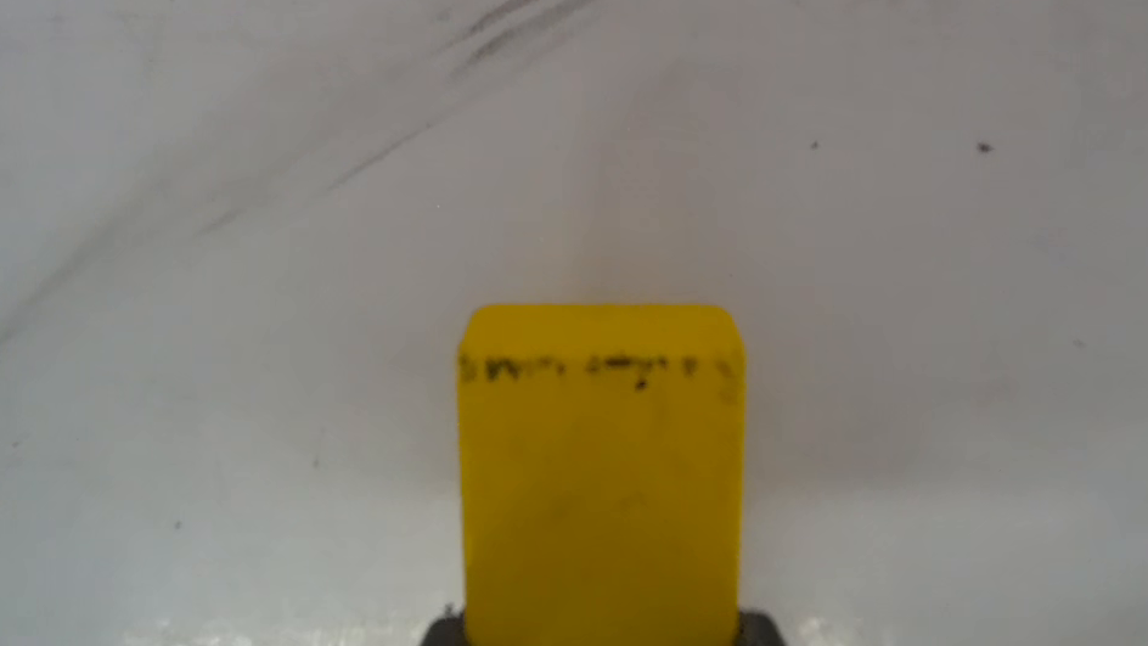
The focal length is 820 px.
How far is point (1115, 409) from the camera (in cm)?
11.4
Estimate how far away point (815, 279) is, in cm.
11.2
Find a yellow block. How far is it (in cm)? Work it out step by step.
Location: (600, 397)
Opposite edges: (468, 636), (732, 636)
Span in pixels = 732 - 468 = 264 px
Real span ≈ 2.7 cm
Depth = focal length · real span / span in pixels = 820 · 2.7 / 264 = 8.4 cm
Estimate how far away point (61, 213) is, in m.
0.111
